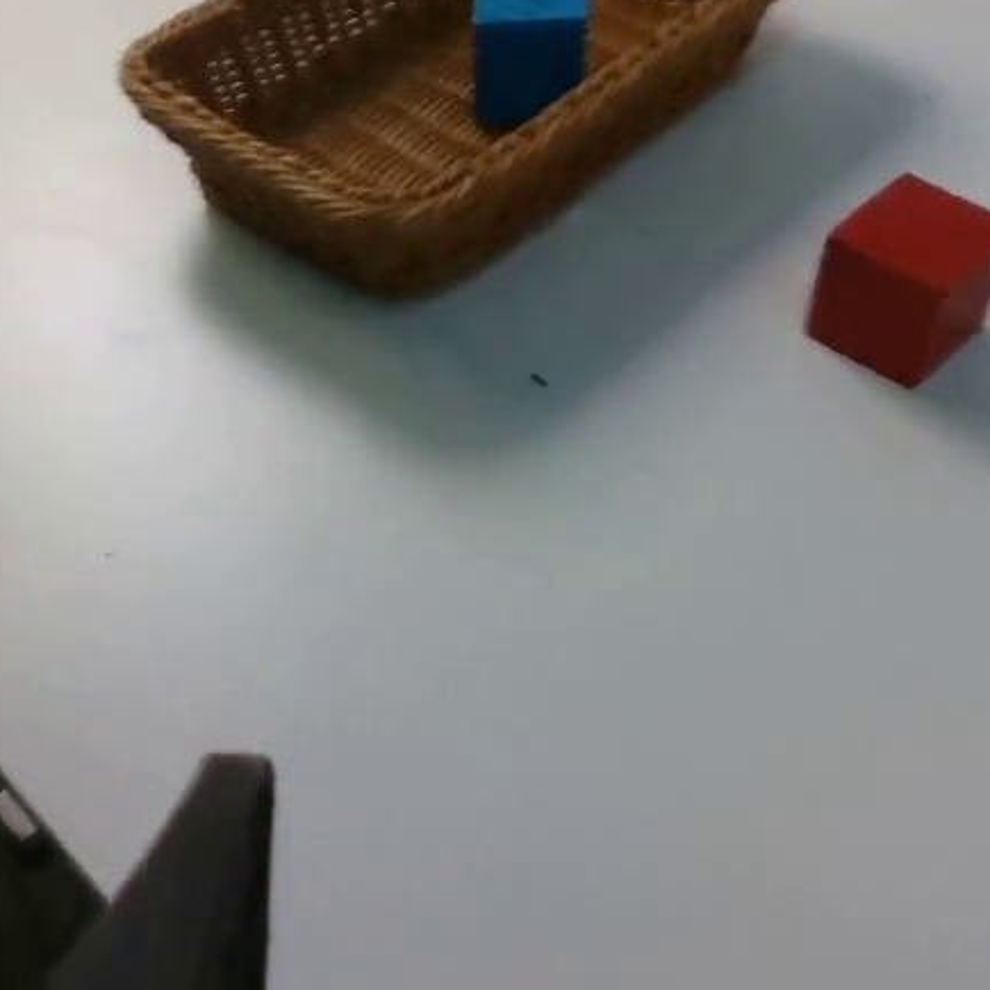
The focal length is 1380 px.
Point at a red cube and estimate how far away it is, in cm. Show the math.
Location: (911, 276)
Opposite edges: (867, 365), (944, 192)
Size in pixels = sqrt((944 - 867)^2 + (365 - 192)^2) = 189 px
True size: about 6.8 cm
Distance = focal length * true size / size in pixels = 1380 * 6.8 / 189 = 49.7 cm
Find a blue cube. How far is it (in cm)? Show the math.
Location: (533, 39)
Opposite edges: (474, 43), (586, 43)
Size in pixels = 586 - 474 = 112 px
True size: about 4.9 cm
Distance = focal length * true size / size in pixels = 1380 * 4.9 / 112 = 60.4 cm
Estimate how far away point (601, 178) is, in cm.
63.2
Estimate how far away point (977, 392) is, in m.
0.524
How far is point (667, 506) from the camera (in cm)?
50.2
